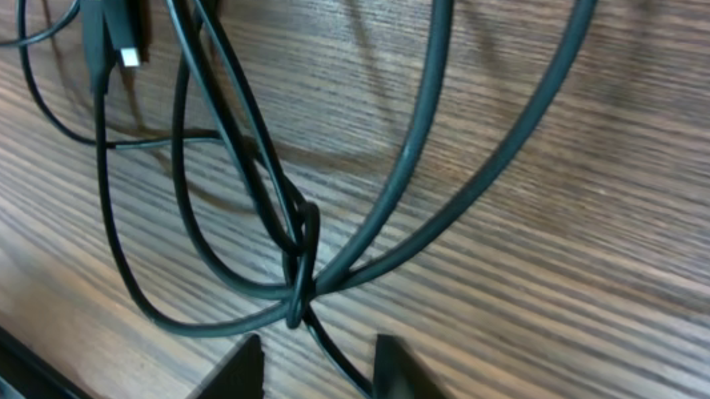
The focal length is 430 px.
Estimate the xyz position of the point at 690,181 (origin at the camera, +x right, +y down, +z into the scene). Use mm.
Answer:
(77, -4, 104)

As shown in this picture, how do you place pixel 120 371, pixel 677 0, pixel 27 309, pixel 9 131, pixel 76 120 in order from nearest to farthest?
1. pixel 677 0
2. pixel 76 120
3. pixel 9 131
4. pixel 120 371
5. pixel 27 309

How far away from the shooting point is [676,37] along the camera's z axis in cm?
9.7

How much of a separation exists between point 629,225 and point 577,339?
3.7cm

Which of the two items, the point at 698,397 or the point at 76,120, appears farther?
the point at 76,120

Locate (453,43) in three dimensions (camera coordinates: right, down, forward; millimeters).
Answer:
(26, -41, 116)

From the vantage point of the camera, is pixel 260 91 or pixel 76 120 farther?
pixel 76 120

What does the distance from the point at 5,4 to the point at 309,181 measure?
0.18m

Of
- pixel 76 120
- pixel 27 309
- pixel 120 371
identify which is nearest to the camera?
pixel 76 120

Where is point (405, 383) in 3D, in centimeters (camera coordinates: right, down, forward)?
(0.8, 3.0, 7.0)

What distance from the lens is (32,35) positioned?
0.633 feet

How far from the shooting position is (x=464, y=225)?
13.1cm

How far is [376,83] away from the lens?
129 mm

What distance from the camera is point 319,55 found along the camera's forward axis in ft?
0.44

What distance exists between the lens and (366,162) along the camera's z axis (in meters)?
0.14

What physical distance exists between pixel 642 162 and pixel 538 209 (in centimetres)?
2.6

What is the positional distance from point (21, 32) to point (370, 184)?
0.19 m

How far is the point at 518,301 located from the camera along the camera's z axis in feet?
0.43

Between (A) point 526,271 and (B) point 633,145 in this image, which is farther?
(A) point 526,271

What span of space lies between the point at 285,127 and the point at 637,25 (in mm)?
100

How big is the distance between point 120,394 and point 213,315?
13.8cm

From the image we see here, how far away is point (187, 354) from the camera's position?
0.22m

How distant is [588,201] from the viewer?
0.375ft
